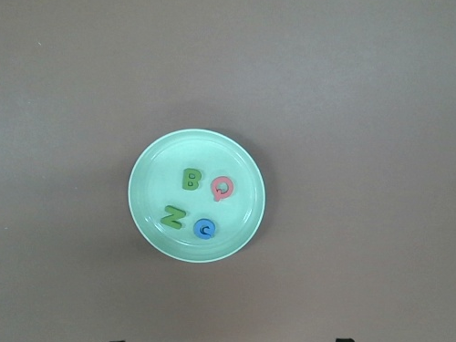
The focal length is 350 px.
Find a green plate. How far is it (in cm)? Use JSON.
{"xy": [196, 188], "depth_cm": 52.8}
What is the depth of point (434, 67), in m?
0.492
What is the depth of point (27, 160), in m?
0.519
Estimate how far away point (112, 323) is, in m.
0.594
